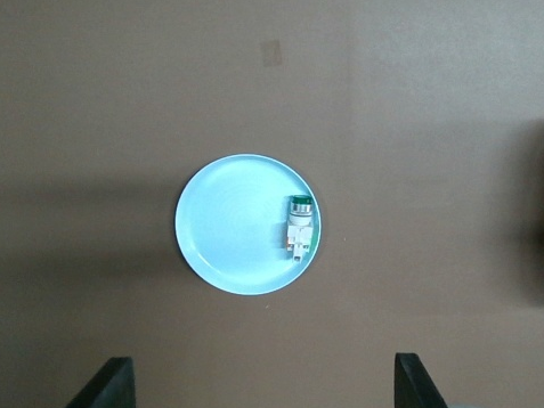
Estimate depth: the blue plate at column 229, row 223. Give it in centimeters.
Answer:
Approx. 57.6 cm
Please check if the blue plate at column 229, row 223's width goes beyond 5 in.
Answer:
Yep
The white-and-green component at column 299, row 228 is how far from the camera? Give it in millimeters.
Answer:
Approx. 545 mm
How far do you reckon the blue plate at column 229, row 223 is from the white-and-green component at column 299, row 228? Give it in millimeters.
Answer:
Approx. 95 mm
